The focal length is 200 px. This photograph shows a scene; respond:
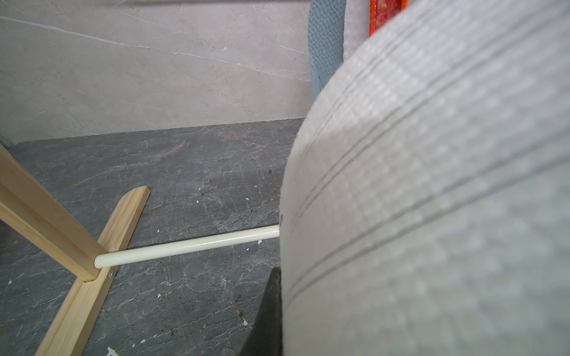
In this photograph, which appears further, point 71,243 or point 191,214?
point 191,214

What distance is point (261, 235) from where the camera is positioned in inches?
8.98

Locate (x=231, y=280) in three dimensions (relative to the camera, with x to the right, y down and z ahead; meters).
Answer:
(-0.056, 0.110, 0.211)

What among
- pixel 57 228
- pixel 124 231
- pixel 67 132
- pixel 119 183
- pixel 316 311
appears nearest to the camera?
pixel 316 311

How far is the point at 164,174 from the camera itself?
336mm

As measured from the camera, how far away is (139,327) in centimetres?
18.2

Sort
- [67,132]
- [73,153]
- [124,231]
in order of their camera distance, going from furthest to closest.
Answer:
[67,132] → [73,153] → [124,231]

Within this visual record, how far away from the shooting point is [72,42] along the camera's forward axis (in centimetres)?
35.5

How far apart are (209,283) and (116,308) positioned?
8.7cm

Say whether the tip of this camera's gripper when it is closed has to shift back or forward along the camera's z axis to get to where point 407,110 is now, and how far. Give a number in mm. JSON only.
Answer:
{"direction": "back", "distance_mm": 51}

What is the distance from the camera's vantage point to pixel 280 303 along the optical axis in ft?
0.242

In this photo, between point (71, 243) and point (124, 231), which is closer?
point (71, 243)

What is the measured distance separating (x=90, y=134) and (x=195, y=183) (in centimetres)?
33.7

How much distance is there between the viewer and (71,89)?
39.5cm

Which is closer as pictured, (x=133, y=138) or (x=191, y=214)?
(x=191, y=214)

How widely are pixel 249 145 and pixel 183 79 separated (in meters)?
0.195

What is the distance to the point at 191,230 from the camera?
10.13 inches

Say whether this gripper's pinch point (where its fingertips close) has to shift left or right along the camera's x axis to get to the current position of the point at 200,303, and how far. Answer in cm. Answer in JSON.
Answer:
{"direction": "left", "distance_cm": 8.3}

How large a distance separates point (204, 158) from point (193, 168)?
0.093 feet

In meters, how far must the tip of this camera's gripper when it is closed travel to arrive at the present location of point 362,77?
0.087

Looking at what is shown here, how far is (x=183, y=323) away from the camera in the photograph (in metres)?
0.184

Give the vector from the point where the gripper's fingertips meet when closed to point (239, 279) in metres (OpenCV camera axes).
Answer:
(-0.048, 0.059, 0.117)

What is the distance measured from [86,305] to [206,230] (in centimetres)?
11.9

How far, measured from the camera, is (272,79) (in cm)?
44.3

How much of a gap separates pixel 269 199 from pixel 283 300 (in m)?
0.228

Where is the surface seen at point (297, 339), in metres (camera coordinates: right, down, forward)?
(0.004, 0.048, 0.060)

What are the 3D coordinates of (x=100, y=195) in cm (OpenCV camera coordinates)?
(-27.9, 3.7, 30.2)
